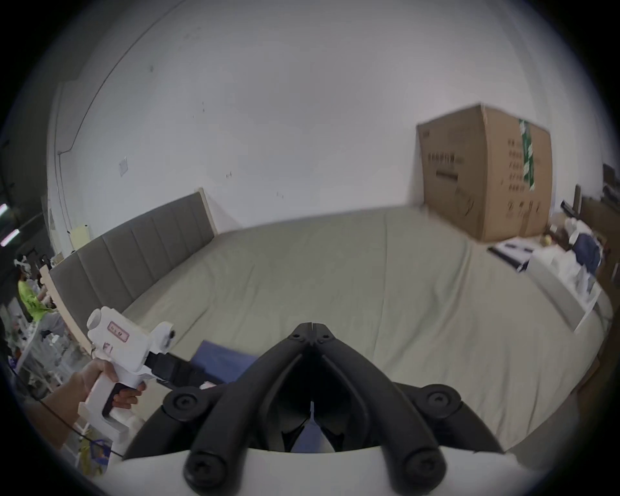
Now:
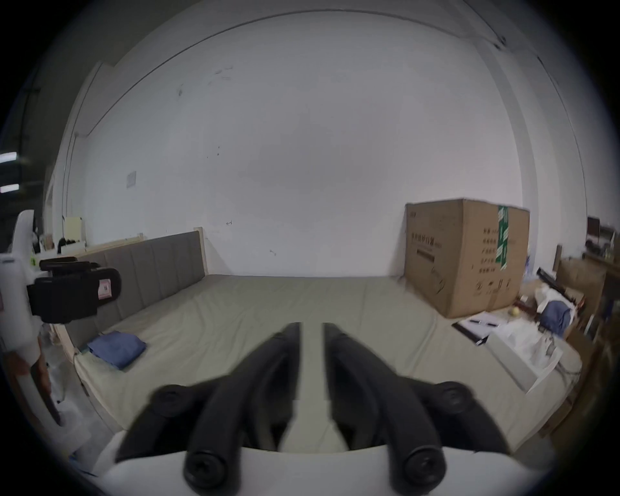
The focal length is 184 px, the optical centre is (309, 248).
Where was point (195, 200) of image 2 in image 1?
[190, 163]
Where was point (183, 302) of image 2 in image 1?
[193, 265]
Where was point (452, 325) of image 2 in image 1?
[488, 249]
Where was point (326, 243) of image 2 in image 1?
[336, 175]
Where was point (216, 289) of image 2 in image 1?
[226, 245]
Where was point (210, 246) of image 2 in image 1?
[214, 205]
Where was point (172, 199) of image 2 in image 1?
[166, 170]
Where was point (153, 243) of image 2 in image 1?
[152, 214]
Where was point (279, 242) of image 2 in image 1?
[284, 183]
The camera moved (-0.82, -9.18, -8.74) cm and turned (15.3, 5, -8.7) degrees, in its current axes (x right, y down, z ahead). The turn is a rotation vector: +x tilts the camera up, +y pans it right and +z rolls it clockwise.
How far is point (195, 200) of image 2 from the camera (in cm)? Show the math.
Match in image 1: (190, 163)
Lens distortion: too large to triangulate
Depth ≈ 129.2 cm
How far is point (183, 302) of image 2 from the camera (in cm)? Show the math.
Match in image 1: (193, 265)
Lens distortion: too large to triangulate
Depth ≈ 82.4 cm
